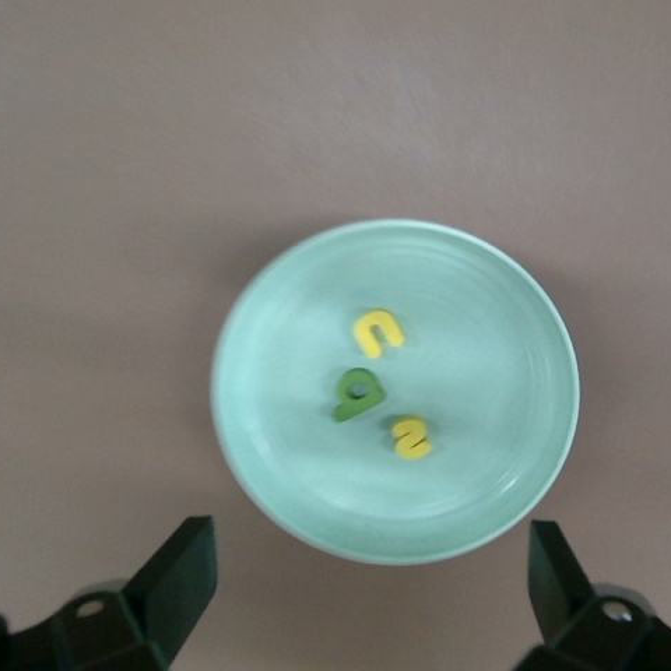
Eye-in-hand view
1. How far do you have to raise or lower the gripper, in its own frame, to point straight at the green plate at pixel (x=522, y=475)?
The up/down move of the end effector in its own frame that lines it up with the green plate at pixel (x=522, y=475) is 0.038 m down.
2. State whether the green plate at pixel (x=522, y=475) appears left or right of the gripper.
I'd say right.
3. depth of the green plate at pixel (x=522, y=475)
The camera is 0.313 m from the green plate at pixel (x=522, y=475).
